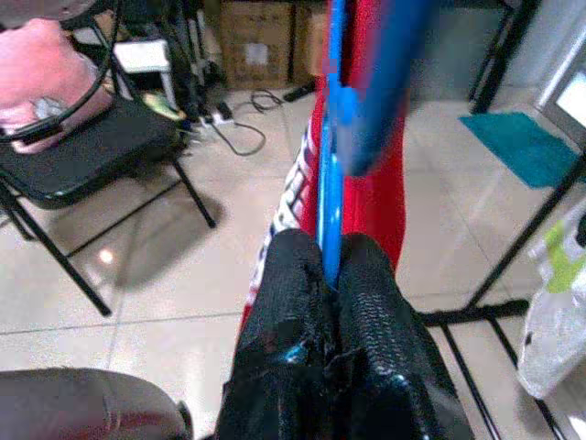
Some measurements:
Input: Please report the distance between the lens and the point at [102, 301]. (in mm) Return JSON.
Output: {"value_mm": 918}
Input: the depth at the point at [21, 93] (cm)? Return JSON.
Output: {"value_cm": 73.7}
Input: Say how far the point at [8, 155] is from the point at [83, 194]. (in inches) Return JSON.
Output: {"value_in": 7.9}
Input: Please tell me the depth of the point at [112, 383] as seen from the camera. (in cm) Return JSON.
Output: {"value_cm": 33.0}
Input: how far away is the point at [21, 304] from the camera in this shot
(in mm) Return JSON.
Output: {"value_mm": 942}
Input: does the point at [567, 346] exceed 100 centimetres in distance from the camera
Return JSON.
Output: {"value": false}
